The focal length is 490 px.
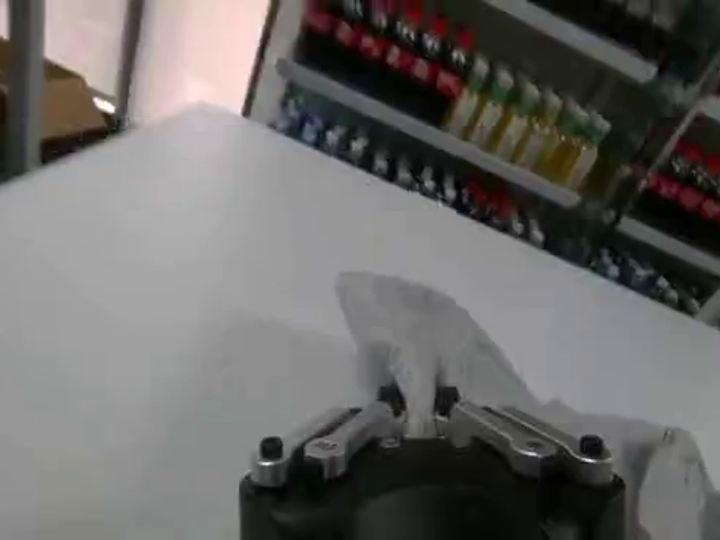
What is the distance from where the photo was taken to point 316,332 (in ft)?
1.057

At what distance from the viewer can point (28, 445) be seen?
0.199 meters

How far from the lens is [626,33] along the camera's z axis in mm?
1188

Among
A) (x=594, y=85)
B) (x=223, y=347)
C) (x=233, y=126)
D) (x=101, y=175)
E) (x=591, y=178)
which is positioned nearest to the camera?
(x=223, y=347)

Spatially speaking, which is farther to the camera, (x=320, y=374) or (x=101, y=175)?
(x=101, y=175)

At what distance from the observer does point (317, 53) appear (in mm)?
1258

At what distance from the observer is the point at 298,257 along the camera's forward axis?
0.391 metres

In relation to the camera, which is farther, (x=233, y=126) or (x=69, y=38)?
(x=69, y=38)

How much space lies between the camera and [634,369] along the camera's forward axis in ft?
1.471

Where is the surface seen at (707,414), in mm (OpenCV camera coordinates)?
(326, 135, 431)

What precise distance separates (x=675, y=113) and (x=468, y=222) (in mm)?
834

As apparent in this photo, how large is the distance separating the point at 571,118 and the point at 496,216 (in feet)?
1.055

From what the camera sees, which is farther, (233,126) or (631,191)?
(631,191)

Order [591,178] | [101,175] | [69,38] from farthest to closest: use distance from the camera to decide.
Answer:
1. [69,38]
2. [591,178]
3. [101,175]

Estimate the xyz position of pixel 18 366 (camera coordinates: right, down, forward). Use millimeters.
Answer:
(-155, 44, 226)

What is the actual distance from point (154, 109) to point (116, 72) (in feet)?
0.591

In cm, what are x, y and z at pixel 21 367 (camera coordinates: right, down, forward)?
(-15.3, 4.4, 22.6)

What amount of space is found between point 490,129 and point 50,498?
4.160ft

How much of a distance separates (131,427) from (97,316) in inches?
2.97

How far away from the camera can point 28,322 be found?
248 millimetres

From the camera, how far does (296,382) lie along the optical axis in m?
0.281

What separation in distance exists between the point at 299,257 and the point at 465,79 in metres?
1.025

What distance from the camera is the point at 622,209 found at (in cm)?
119.9
